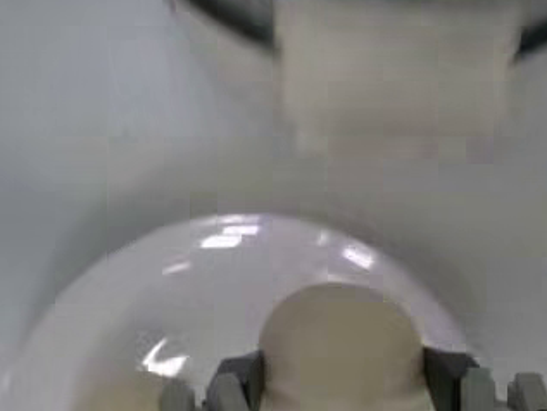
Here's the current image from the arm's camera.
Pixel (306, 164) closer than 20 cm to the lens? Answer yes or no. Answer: no
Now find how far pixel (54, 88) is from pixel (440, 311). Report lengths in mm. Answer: approximately 301 mm
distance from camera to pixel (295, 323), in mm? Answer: approximately 236 mm
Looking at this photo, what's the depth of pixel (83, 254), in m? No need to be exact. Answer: approximately 0.39 m
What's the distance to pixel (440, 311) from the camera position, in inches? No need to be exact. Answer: approximately 14 in
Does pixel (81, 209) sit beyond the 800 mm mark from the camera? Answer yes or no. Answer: no
